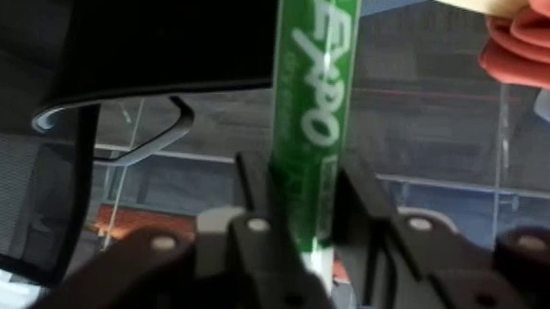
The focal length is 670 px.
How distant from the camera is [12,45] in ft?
4.884

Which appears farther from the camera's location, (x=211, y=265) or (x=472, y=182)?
(x=472, y=182)

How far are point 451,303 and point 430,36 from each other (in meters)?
2.312

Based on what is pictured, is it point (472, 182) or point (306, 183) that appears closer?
point (306, 183)

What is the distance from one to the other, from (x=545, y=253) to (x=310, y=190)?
0.164 ft

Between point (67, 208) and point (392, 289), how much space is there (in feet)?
5.484

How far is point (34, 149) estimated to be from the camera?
5.355 ft

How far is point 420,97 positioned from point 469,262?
109.94 inches

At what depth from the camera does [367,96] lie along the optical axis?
9.566ft

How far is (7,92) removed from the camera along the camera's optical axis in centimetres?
158.2

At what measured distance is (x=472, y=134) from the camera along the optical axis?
3.150 meters

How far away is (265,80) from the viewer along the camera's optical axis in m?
0.649

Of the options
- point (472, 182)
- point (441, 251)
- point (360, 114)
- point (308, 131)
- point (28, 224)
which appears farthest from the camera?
point (472, 182)

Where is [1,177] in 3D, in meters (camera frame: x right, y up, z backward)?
(-0.673, -0.058, -1.580)

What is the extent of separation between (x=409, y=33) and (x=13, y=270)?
4.883 feet

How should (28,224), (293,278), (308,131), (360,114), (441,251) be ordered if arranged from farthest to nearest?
(360,114)
(28,224)
(308,131)
(441,251)
(293,278)

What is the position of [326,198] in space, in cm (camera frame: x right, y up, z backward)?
(1.1, -1.0, -15.9)

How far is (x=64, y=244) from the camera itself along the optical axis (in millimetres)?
1701

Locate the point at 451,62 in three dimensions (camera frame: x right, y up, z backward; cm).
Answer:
(62.0, 33.2, -249.8)

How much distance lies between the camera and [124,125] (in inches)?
130.45

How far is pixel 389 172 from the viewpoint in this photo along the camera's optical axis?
391.9 centimetres

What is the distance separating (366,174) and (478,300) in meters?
0.058

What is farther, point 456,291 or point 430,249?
point 430,249
